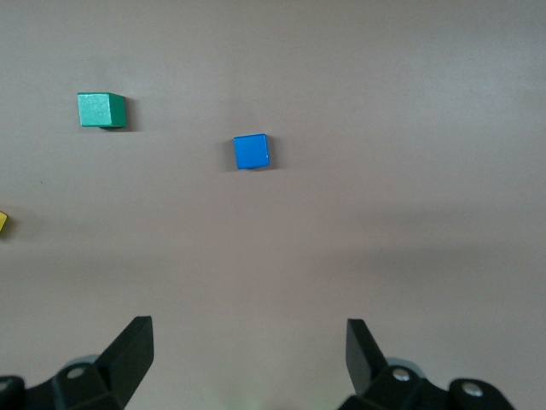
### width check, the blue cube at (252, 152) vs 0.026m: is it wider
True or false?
True.

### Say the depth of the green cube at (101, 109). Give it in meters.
Depth: 0.494m.

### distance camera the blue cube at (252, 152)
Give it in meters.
Approximately 0.506m.

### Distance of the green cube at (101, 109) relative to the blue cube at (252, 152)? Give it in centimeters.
Approximately 23.6cm.

